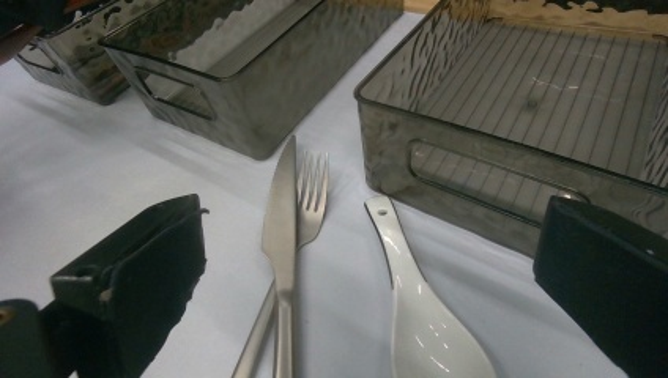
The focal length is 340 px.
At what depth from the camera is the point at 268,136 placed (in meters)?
0.259

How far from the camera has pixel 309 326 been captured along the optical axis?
186 millimetres

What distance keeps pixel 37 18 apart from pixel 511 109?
1.062 feet

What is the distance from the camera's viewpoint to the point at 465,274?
19.1 cm

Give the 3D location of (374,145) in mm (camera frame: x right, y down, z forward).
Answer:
(23, -25, 197)

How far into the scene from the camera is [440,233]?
0.683 ft

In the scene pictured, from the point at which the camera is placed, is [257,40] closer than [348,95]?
No

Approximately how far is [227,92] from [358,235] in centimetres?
12.3

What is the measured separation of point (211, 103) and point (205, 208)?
0.075 m

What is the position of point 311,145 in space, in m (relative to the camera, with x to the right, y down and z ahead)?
(-0.018, -0.034, 0.273)

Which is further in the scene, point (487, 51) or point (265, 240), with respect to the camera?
point (487, 51)

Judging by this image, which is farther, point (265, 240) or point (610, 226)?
point (265, 240)

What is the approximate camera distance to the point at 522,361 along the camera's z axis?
0.161m

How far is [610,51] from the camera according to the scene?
289 mm

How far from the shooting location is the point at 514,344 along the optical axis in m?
0.166

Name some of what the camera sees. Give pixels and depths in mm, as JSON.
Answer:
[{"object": "knife", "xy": [281, 229], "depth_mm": 215}, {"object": "white ceramic spoon", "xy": [416, 323], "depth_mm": 169}, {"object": "fork", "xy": [312, 197], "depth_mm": 240}]

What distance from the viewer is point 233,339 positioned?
18.8 cm

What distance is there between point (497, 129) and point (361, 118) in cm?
12.4
